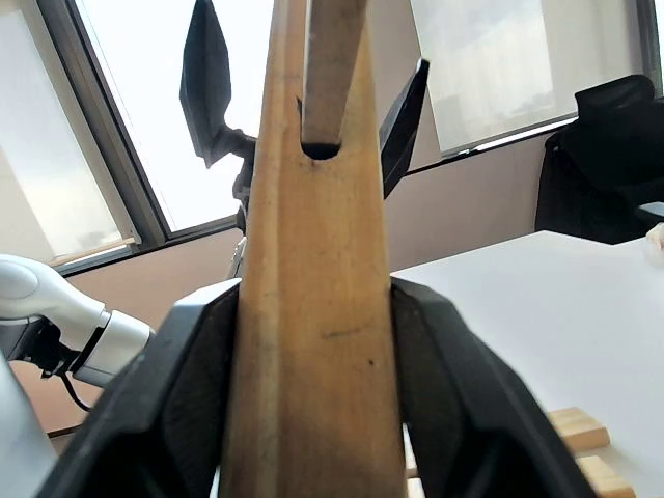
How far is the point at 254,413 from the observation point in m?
0.076

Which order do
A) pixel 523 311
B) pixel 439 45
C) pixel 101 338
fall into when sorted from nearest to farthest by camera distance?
1. pixel 101 338
2. pixel 523 311
3. pixel 439 45

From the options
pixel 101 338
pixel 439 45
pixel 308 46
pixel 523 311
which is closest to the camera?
pixel 308 46

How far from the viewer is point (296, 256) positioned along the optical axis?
8.9 centimetres

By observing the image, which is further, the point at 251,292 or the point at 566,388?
the point at 566,388

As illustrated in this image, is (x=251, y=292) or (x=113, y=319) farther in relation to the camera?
(x=113, y=319)

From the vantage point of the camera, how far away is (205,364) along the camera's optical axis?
7.0 centimetres

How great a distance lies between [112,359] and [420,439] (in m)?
0.363

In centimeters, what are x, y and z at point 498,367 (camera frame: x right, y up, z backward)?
(3.4, -1.9, -6.0)

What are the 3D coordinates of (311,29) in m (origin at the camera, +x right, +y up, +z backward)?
(-0.002, 0.055, -0.073)

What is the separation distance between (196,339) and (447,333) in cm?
5.3

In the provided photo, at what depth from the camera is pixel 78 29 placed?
4.402 feet

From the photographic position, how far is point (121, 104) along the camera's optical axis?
1440mm

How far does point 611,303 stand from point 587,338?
10.4 cm

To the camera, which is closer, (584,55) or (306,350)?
(306,350)

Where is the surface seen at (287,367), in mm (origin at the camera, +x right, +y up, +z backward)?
(-9, -25, -78)

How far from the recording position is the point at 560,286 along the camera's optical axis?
55.4cm

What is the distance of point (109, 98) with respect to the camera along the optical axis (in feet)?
4.653

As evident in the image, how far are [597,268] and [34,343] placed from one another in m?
0.835

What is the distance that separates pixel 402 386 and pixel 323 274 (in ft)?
0.118

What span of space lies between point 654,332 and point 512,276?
0.263m

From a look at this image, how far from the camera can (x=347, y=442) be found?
74 millimetres

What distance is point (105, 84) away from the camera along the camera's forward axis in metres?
1.404
